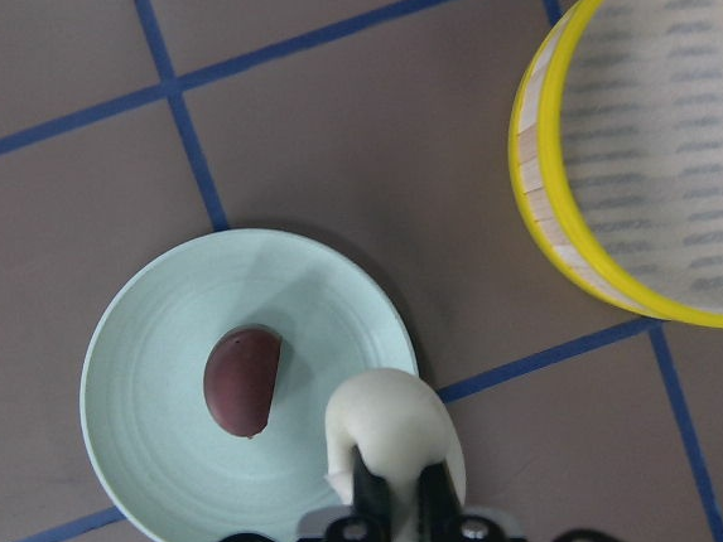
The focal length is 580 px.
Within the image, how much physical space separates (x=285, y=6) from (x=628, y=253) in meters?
0.254

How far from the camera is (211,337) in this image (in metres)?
0.362

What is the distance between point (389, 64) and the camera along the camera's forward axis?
0.366 m

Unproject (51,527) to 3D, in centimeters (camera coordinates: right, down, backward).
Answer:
(-19.5, 16.2, -36.3)

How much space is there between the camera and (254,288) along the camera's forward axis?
363 mm

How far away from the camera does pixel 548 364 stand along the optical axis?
37.5 cm

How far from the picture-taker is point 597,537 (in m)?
0.108

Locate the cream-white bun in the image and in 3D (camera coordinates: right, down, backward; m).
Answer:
(389, 430), at (0.007, 0.042, -0.152)

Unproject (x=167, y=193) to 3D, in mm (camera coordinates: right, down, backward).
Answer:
(-121, -48, -362)

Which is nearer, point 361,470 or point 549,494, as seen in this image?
point 361,470

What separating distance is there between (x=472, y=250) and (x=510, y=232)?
0.087 ft

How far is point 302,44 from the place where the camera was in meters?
0.363

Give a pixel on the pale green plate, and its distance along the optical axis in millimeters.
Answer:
[148,449], 358 millimeters

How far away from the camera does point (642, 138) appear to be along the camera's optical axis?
0.342 metres

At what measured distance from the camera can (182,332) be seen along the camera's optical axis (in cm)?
36.1

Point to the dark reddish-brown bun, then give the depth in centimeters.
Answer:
[244,378], 32.5 centimeters

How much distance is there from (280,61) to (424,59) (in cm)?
9.0

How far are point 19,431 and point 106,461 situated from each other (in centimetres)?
6.7

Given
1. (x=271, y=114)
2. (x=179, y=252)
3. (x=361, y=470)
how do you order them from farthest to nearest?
(x=271, y=114) > (x=179, y=252) > (x=361, y=470)

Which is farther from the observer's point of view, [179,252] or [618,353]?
[618,353]
